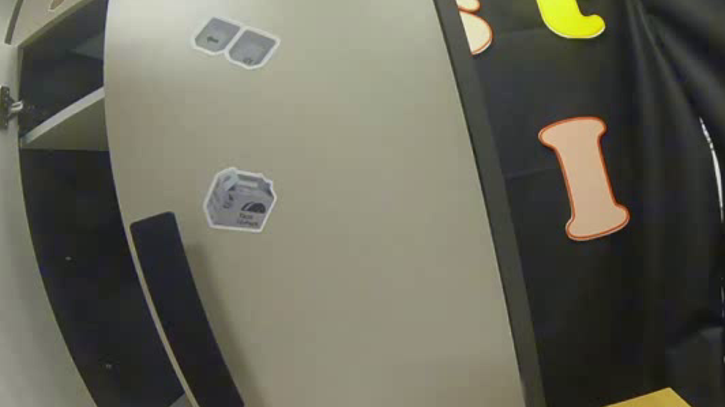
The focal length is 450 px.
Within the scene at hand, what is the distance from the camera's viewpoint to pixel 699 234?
2.439ft

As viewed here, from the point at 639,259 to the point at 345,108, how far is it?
0.852 meters

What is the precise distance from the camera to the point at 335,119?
0.989 ft

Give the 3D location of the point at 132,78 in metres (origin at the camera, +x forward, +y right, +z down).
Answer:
(0.294, -0.182, -0.117)

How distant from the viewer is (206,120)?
297 mm

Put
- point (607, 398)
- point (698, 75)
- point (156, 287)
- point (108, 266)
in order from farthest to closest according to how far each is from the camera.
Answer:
1. point (607, 398)
2. point (698, 75)
3. point (108, 266)
4. point (156, 287)

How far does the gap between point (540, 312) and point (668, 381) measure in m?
0.424

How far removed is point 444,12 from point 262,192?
0.202 meters

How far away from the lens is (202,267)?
29.6cm

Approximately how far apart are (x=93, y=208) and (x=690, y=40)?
1.154m

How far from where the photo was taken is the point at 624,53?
0.847m

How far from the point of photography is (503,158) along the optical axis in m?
0.860

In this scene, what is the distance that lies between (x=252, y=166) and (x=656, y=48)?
0.992m

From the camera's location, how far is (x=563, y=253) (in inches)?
33.16

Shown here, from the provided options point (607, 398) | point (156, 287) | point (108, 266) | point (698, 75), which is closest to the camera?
point (156, 287)

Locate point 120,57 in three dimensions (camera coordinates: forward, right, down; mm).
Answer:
(293, -199, -140)

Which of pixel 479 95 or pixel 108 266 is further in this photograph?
pixel 108 266

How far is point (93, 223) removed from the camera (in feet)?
1.711

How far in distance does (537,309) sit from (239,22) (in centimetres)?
82.3

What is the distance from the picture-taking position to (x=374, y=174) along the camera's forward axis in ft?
0.992

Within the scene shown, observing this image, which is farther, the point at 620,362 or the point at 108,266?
the point at 620,362

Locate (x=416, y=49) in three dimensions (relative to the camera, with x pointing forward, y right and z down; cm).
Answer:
(30.2, 3.4, -13.0)

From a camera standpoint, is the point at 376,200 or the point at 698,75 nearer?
the point at 376,200
